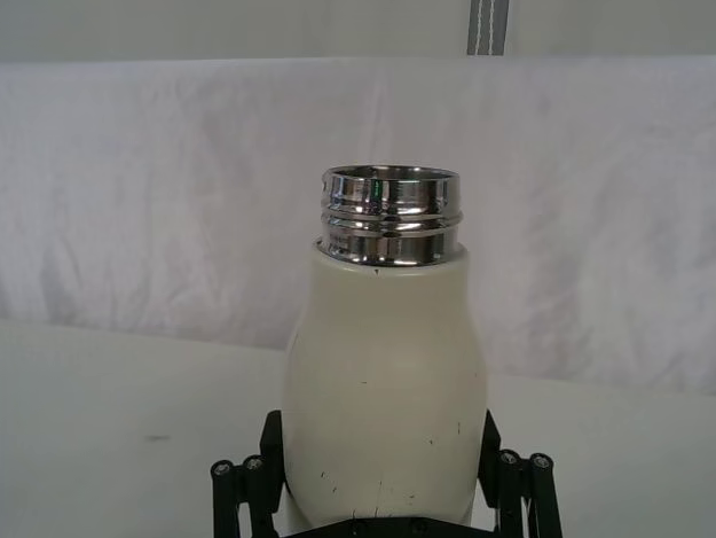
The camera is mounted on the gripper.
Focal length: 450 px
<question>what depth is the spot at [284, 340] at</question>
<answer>57 cm</answer>
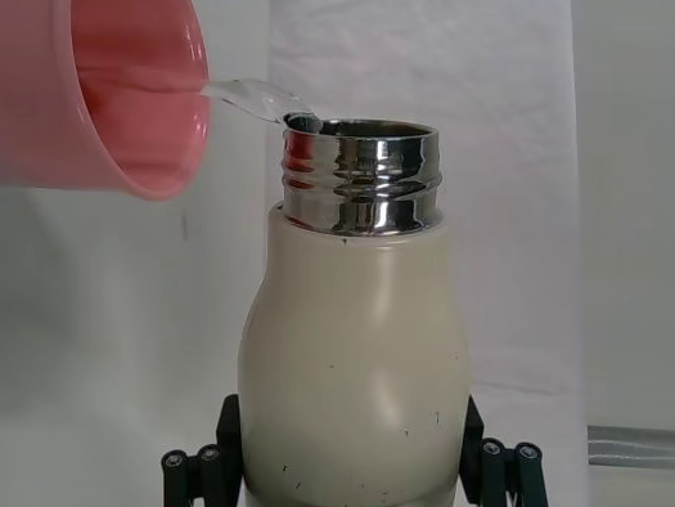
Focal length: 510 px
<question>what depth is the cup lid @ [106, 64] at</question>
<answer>16 cm</answer>
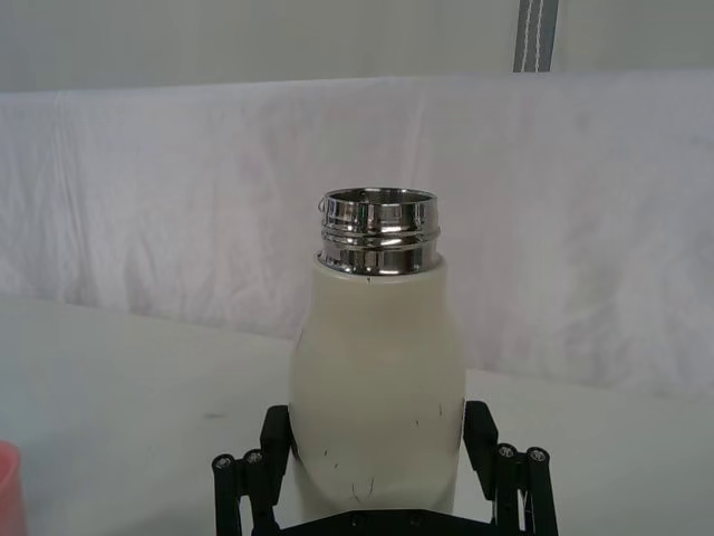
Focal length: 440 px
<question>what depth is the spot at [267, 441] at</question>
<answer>15 cm</answer>
